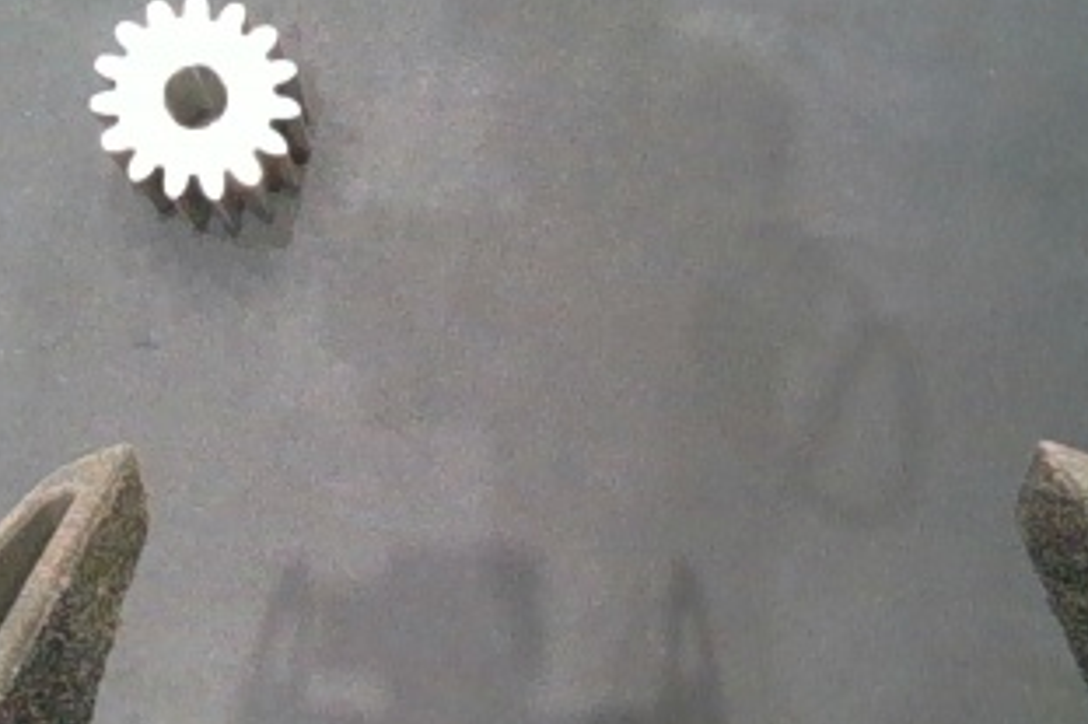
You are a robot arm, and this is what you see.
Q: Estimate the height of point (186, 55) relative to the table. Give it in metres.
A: 0.032 metres.
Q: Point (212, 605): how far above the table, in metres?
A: 0.000 metres.
